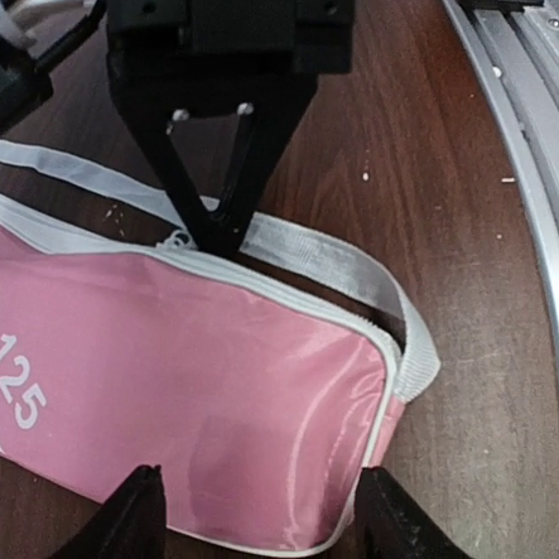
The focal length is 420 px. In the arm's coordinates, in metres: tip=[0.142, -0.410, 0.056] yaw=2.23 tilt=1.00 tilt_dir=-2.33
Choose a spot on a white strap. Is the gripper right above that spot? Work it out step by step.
White strap: pixel (318, 256)
Where the gripper would land: (287, 493)
Error right in the image ≈ 0.014 m
Error up in the image ≈ 0.090 m
Image right, in the arm's axes = (cos(yaw), sin(yaw)) = (cos(2.23), sin(2.23)) = (-0.612, 0.790)
Image up, in the arm's axes = (-sin(yaw), cos(yaw)) = (-0.790, -0.612)
Move = error right * image right + error up * image up = 0.014 * (-0.612, 0.790) + 0.090 * (-0.790, -0.612) = (-0.080, -0.044) m
New position = tip + move = (0.142, -0.410) + (-0.080, -0.044) = (0.062, -0.454) m
Distance to move = sqrt((-0.080)^2 + (-0.044)^2) = 0.091 m
Lined up (within 0.02 m)? 0.091 >= 0.02, so no
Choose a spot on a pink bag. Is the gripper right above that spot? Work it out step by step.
Pink bag: pixel (86, 356)
Where the gripper would land: (287, 493)
Error right in the image ≈ -0.081 m
Error up in the image ≈ 0.052 m
Image right, in the arm's axes = (cos(yaw), sin(yaw)) = (cos(2.23), sin(2.23)) = (-0.612, 0.790)
Image up, in the arm's axes = (-sin(yaw), cos(yaw)) = (-0.790, -0.612)
Move = error right * image right + error up * image up = -0.081 * (-0.612, 0.790) + 0.052 * (-0.790, -0.612) = (0.008, -0.096) m
New position = tip + move = (0.142, -0.410) + (0.008, -0.096) = (0.150, -0.506) m
Distance to move = sqrt(0.008^2 + (-0.096)^2) = 0.096 m
Lined up (within 0.02 m)? 0.096 >= 0.02, so no
